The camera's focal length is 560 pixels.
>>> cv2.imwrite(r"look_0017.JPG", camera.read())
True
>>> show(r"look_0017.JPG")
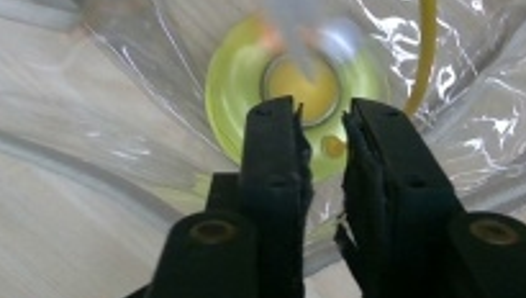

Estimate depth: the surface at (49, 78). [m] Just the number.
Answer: 0.300
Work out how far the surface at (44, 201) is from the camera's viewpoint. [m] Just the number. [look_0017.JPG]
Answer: 0.311
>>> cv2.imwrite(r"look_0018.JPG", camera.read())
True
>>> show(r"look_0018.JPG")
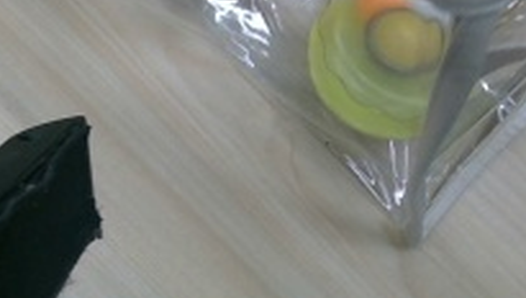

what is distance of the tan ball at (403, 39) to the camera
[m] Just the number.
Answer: 0.322
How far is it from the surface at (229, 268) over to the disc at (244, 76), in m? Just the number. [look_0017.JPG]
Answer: 0.224
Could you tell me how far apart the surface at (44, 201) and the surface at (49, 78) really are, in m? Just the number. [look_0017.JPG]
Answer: 0.068
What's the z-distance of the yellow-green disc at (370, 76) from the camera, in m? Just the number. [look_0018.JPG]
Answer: 0.322
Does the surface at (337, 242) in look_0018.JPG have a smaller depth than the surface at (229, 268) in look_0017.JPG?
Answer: no
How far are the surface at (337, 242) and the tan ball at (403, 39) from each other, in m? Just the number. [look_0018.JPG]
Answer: 0.123
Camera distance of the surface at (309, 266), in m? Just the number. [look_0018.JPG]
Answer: 0.310
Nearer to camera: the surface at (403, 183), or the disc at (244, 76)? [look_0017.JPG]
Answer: surface at (403, 183)
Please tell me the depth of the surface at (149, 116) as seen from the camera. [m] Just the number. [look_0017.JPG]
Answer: 0.307
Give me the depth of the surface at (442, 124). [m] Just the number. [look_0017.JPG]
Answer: 0.310
